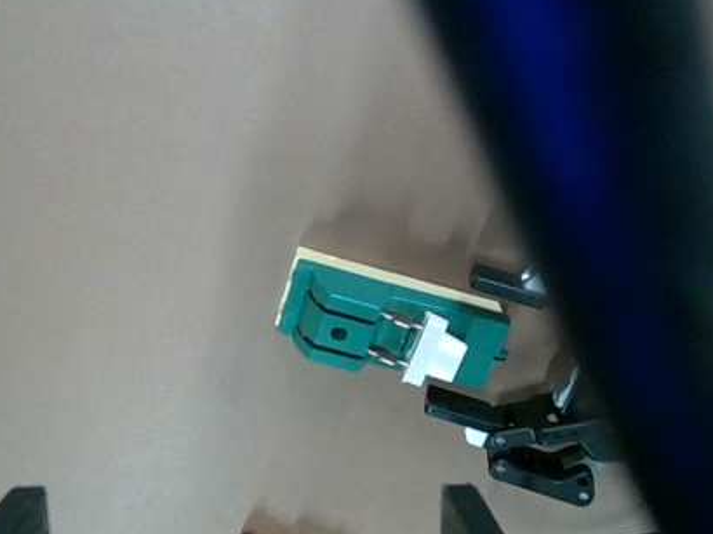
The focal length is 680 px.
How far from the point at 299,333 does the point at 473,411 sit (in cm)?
11.7

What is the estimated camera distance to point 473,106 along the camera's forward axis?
1.131ft

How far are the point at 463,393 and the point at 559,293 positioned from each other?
8.2 centimetres

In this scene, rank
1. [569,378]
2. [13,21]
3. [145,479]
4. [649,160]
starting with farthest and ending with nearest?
[145,479], [569,378], [649,160], [13,21]

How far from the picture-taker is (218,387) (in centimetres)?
40.5

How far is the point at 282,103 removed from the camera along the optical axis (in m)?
0.340

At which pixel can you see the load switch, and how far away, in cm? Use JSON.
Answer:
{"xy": [395, 326], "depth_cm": 35.5}

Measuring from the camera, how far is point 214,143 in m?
0.347

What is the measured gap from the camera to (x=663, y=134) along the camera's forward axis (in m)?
0.353

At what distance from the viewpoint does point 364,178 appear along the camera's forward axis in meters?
0.357

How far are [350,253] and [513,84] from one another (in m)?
0.120

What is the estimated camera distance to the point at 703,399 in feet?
1.347

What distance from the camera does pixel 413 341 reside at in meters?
0.354

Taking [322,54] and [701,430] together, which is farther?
[701,430]

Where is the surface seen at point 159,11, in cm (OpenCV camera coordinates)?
(-9.7, -12.5, 32.0)

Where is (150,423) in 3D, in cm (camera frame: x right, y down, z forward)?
(-13.0, 9.9, 41.6)

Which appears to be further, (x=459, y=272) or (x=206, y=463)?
(x=206, y=463)

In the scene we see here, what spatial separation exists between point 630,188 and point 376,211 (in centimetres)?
13.2
